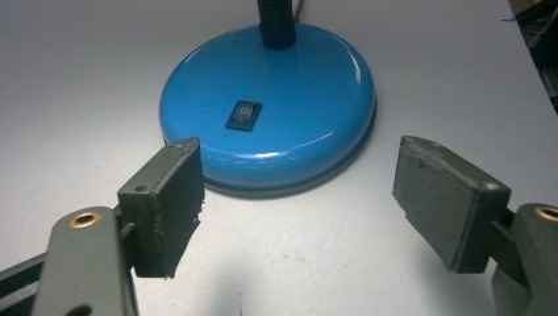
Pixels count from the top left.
- How far do you reckon point (28, 123) is from the black rocker switch near (244, 115)?
(A) 8.5 cm
(B) 68.1 cm
(C) 17.0 cm
(D) 34.0 cm
- (C)
- What is the distance between the camera and point (137, 21)?
(A) 72.3 cm
(B) 44.9 cm
(C) 27.9 cm
(D) 116.3 cm
- (C)
- What's the range from the camera to the black rocker switch near (244, 115)?
(A) 9.8 cm
(B) 15.8 cm
- (B)
